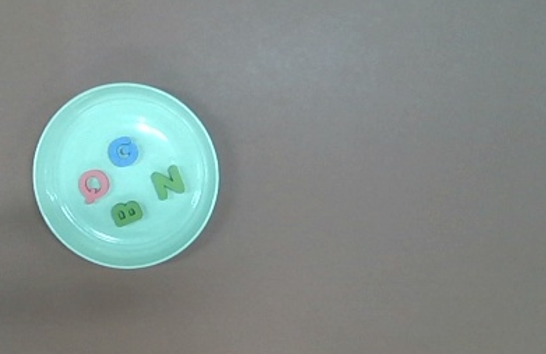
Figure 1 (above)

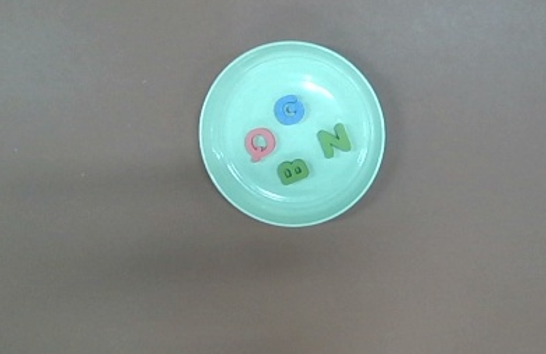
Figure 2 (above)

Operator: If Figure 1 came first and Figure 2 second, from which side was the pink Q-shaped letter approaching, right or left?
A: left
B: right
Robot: A: left
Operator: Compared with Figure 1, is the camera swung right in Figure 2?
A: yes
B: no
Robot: B: no
